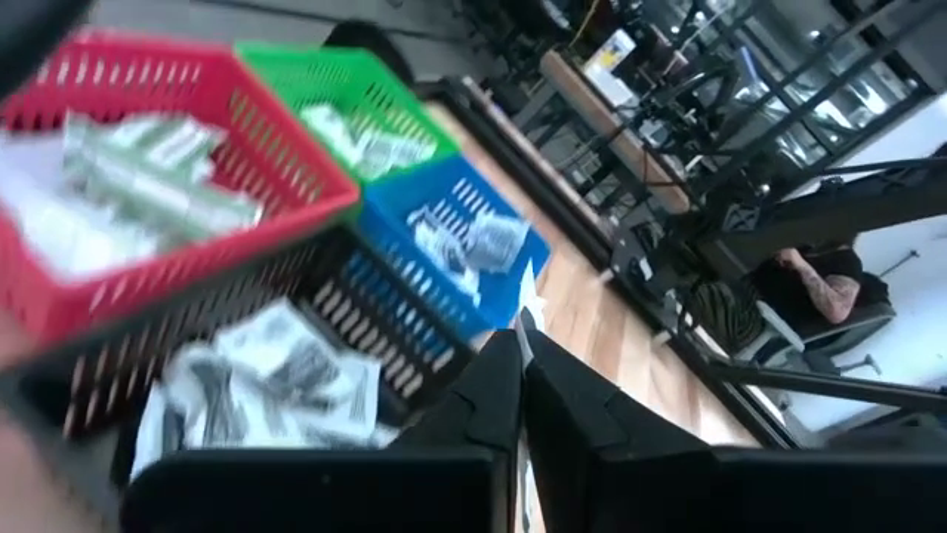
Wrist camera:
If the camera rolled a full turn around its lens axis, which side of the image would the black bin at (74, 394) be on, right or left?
Left.
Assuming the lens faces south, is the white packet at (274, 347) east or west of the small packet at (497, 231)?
East.
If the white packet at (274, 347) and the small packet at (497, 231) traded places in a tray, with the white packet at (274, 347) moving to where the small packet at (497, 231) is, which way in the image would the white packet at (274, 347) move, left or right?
Right.
